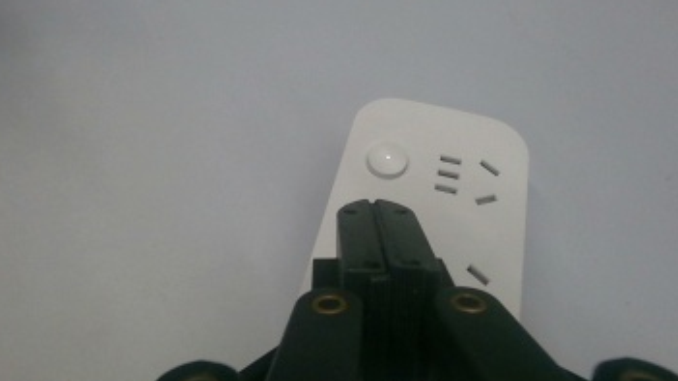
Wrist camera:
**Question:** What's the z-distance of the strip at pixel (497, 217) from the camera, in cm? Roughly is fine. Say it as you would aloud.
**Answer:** fourteen centimetres

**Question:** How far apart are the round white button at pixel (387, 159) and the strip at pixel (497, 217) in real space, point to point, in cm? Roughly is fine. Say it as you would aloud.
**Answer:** four centimetres

